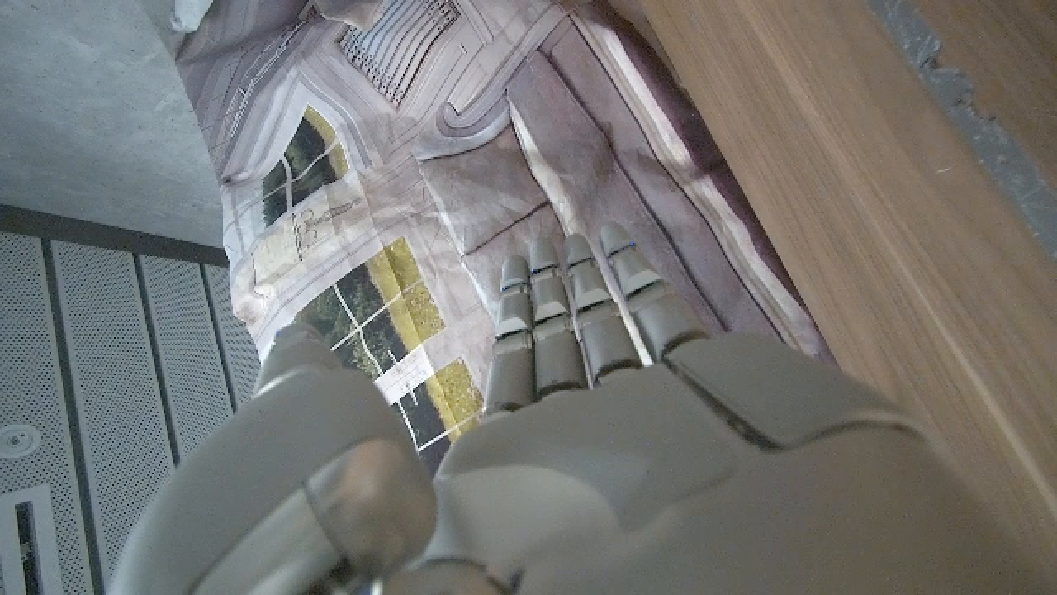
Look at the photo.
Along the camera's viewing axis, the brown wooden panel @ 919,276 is 253 mm out.
